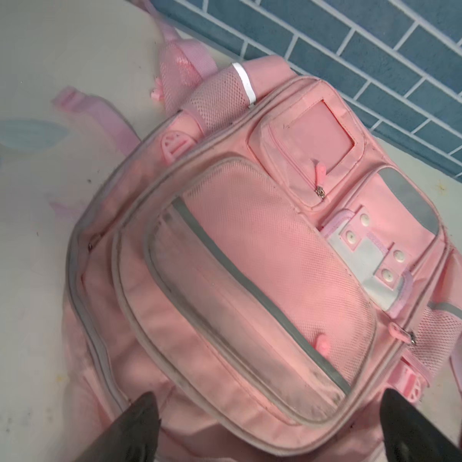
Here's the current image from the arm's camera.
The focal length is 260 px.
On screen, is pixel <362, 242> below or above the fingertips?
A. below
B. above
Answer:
B
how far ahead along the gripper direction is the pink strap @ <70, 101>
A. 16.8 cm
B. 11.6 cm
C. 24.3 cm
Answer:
C
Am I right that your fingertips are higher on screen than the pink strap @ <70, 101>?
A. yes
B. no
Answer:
B
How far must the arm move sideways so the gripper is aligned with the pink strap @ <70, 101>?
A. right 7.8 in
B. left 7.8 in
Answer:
B
